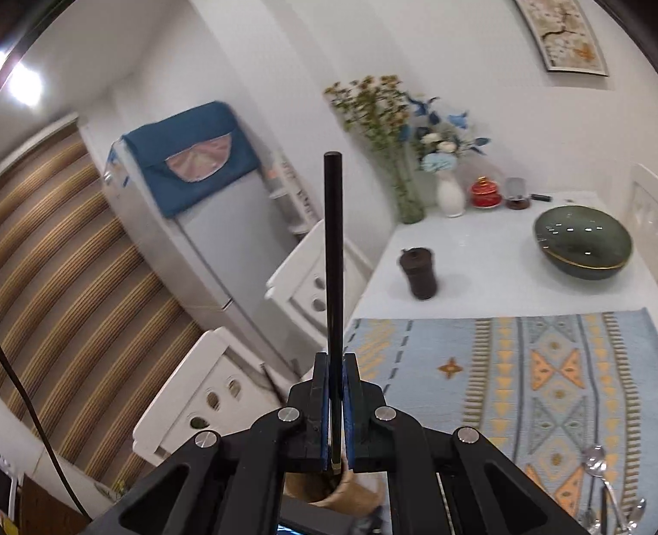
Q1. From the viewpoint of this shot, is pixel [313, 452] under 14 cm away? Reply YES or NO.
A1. YES.

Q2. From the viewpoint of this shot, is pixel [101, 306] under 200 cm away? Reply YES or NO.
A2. YES.

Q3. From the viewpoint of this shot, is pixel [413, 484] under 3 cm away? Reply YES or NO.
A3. NO.

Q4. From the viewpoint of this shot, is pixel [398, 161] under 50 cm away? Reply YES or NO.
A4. NO.

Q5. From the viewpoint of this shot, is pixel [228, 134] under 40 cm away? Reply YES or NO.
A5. NO.

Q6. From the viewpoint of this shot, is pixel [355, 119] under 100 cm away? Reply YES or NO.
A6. YES.

